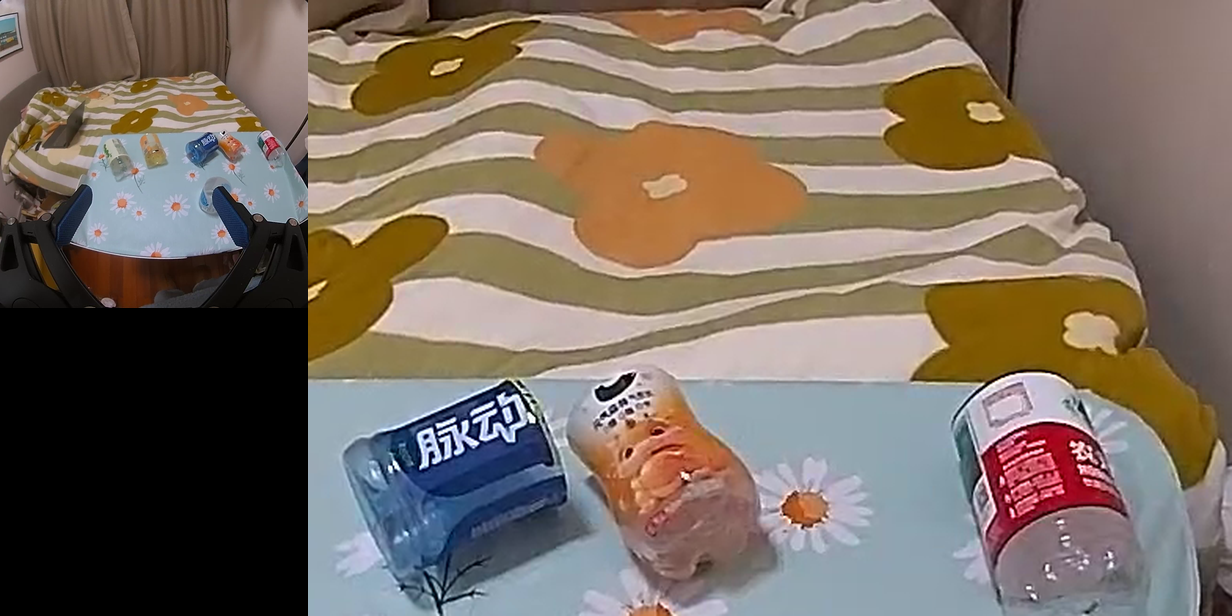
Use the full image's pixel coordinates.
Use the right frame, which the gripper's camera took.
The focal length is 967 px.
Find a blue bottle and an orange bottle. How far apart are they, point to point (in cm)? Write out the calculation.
Blue bottle: pixel (460, 488), depth ≈ 39.2 cm
Orange bottle: pixel (667, 480), depth ≈ 39.0 cm
Difference in the image plane ≈ 8.8 cm
Depth difference = 39.2 − 39.0 = 0.2 cm
Total distance = √(difference in the image plane² + depth difference²) = √(8.8² + 0.2²) = 8.8 cm
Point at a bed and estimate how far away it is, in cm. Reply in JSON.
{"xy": [577, 187], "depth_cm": 98.2}
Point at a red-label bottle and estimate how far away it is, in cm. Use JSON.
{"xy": [1047, 508], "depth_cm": 38.0}
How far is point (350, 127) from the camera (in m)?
1.15
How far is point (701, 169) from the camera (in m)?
1.04
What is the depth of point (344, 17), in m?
1.41
